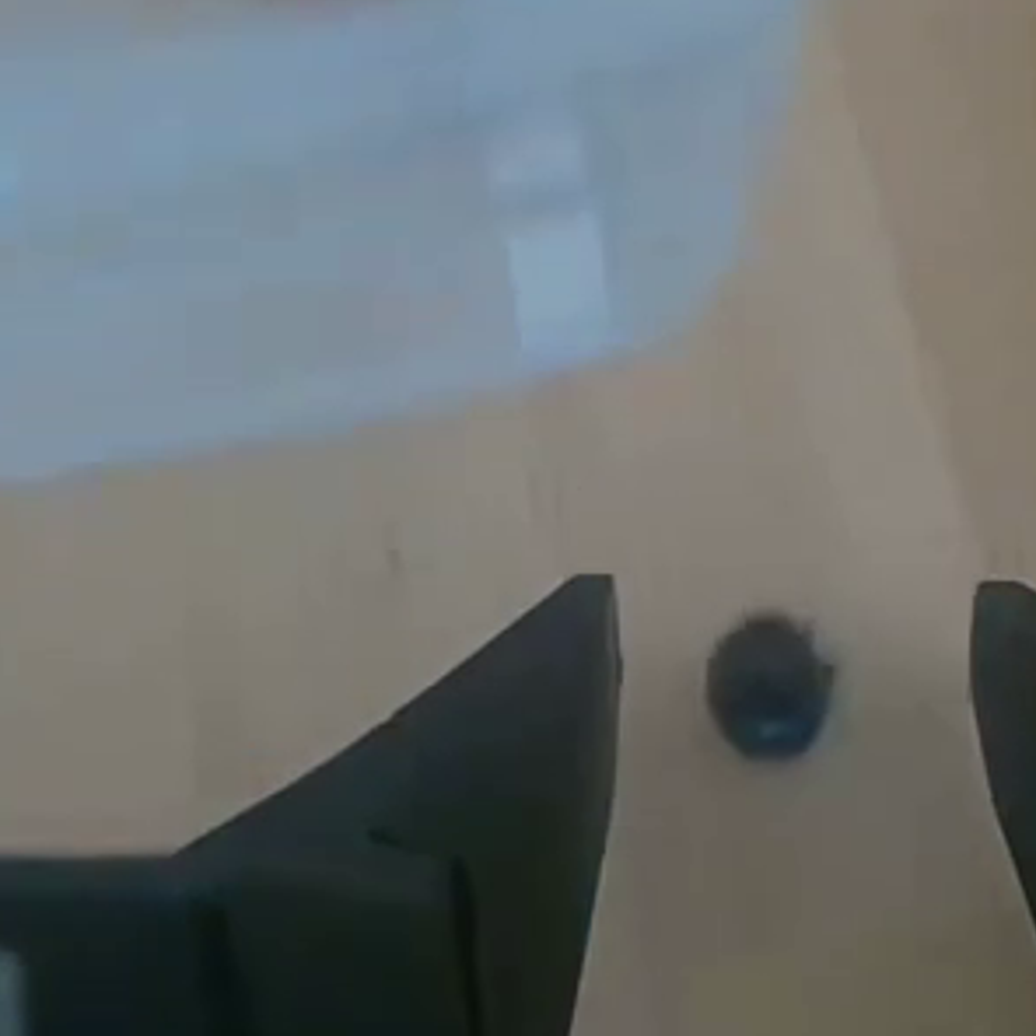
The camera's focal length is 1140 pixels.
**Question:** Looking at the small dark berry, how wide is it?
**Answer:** Roughly 14 mm.

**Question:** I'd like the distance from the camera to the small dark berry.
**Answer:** Roughly 122 mm.

